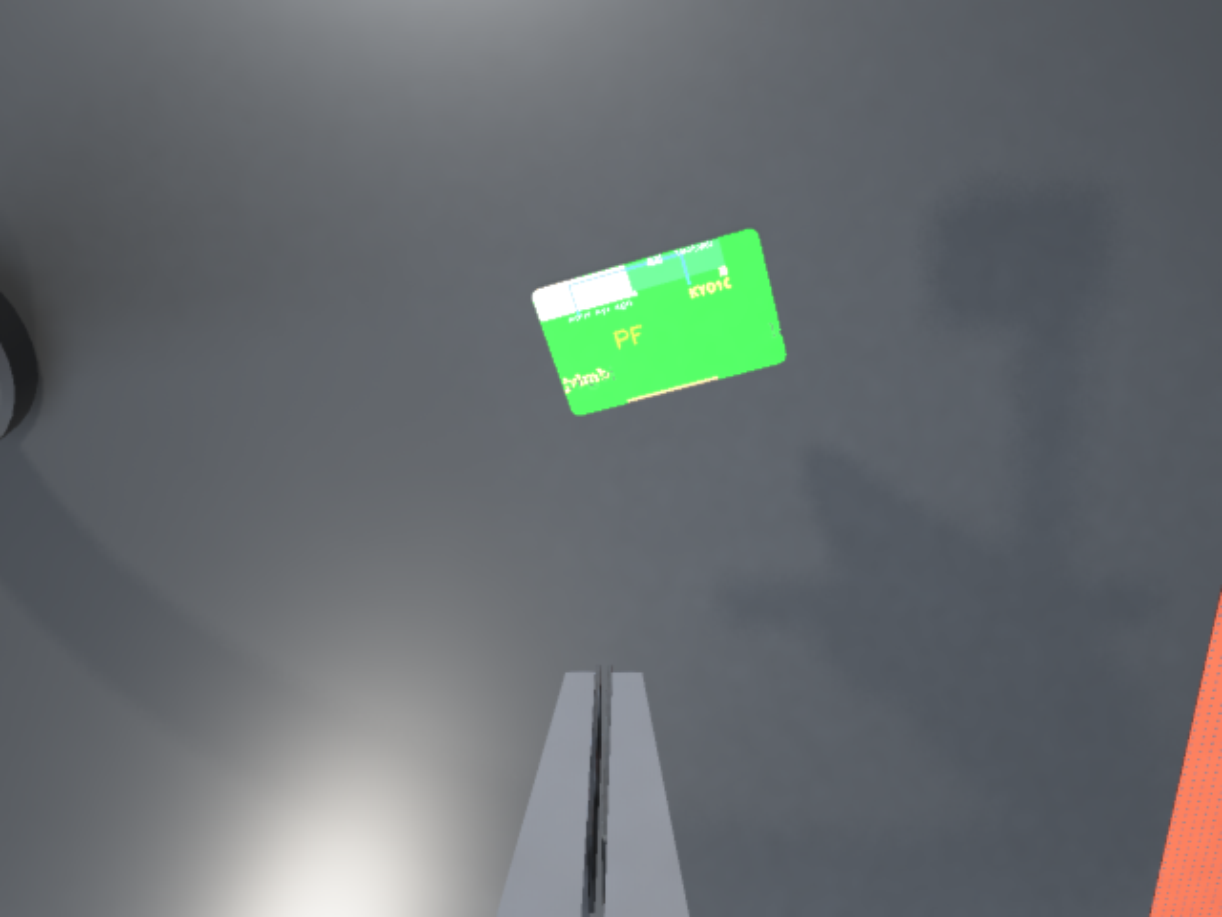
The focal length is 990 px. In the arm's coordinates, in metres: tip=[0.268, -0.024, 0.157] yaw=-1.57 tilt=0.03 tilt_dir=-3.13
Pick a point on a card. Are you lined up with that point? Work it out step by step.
Card: pixel (661, 323)
Spot straight below the gripper: (622, 212)
Gap right in the picture: about 0.014 m
Gap up in the picture: about -0.042 m
Picture right, in the arm's axes = (cos(yaw), sin(yaw)) = (cos(-1.57), sin(-1.57)) = (0.001, -1.000)
Picture up, in the arm's axes = (-sin(yaw), cos(yaw)) = (1.000, 0.001)
Move = gap right * picture right + gap up * picture up = 0.014 * (0.001, -1.000) + (-0.042) * (1.000, 0.001) = (-0.042, -0.014) m
Target = tip + move = (0.268, -0.024) + (-0.042, -0.014) = (0.226, -0.038) m
Length of the move = sqrt((-0.042)^2 + (-0.014)^2) = 0.044 m
Lined up (within 0.02 m)? 0.044 >= 0.02, so no
